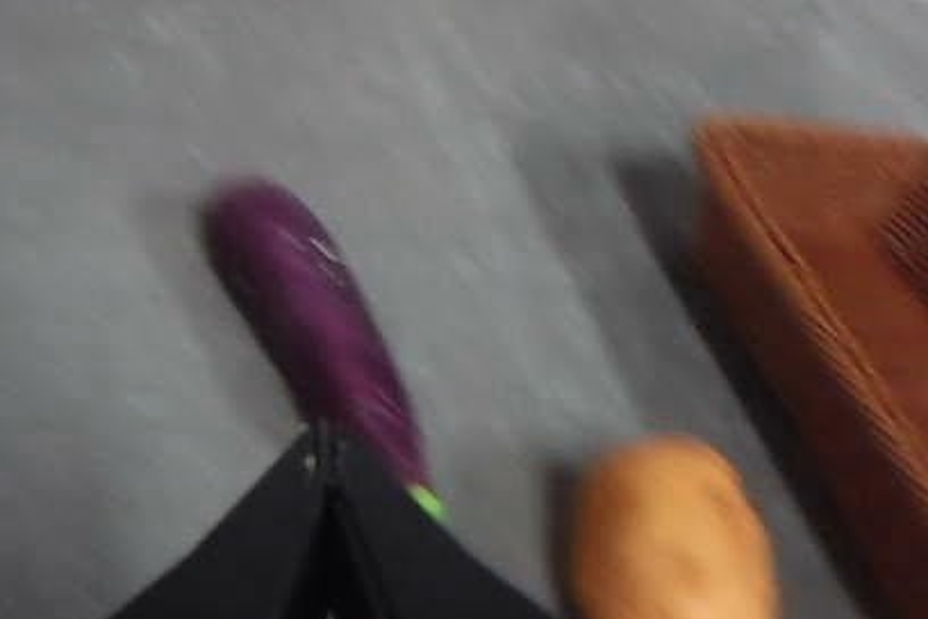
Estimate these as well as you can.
(1) Should an alarm that triggers when the potato seen at (674,549) is right of the gripper in the camera view stay silent?
Solution: No.
(2) To put a marker next to the eggplant seen at (312,328) on the side nearest the potato seen at (674,549), should it go on the left or right of the eggplant seen at (312,328) in the photo?
Solution: Right.
(3) If the picture were mirrored top-to-bottom, would the potato seen at (674,549) then sit nearer the bottom edge than the eggplant seen at (312,328)?
Solution: No.
(4) In a Cartesian frame with y pointing up over the image, would subtracting the y of the eggplant seen at (312,328) from the y of the potato seen at (674,549) give a positive or negative number?
Solution: Negative.
(5) Assuming grippers parked at each side edge of the image and the closer one picks things up, will the right gripper pick up the basket seen at (856,369)?
Solution: Yes.
